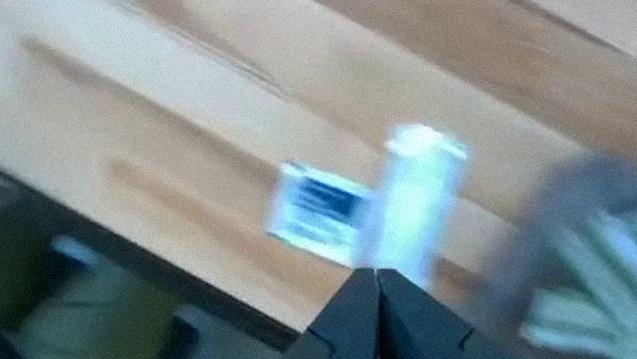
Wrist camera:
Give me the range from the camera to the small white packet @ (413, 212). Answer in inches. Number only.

10.9

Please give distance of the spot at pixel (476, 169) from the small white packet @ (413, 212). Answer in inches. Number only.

1.7

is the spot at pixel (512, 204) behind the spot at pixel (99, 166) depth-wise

No

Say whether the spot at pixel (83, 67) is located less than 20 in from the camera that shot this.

Yes

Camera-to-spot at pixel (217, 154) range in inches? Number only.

11.2

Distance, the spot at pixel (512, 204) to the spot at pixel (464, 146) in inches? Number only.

1.7

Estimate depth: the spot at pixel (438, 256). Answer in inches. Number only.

11.1

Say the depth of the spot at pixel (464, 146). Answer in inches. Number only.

10.1

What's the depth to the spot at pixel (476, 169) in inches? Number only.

10.2

